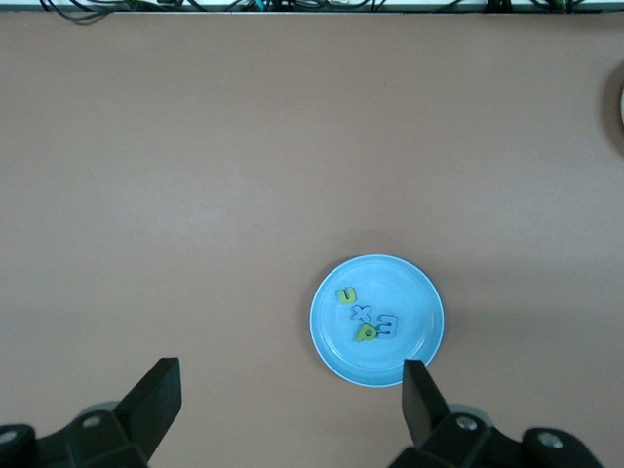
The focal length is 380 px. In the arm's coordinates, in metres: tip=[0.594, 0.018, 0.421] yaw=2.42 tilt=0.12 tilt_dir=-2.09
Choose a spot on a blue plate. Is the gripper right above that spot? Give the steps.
Blue plate: at (375, 312)
Where the gripper would land: (316, 286)
Offset right in the picture ≈ 0.092 m
Offset up in the picture ≈ -0.042 m
Picture right, in the arm's axes = (cos(yaw), sin(yaw)) = (cos(2.42), sin(2.42)) = (-0.751, 0.661)
Picture up, in the arm's axes = (-sin(yaw), cos(yaw)) = (-0.661, -0.751)
Move = offset right × picture right + offset up × picture up = 0.092 × (-0.751, 0.661) + (-0.042) × (-0.661, -0.751) = (-0.041, 0.092) m
Goal = tip + move = (0.594, 0.018) + (-0.041, 0.092) = (0.553, 0.110) m
Distance to move = √((-0.041)² + 0.092²) = 0.101 m
Lined up (within 0.02 m)? 0.101 ≥ 0.02, so no
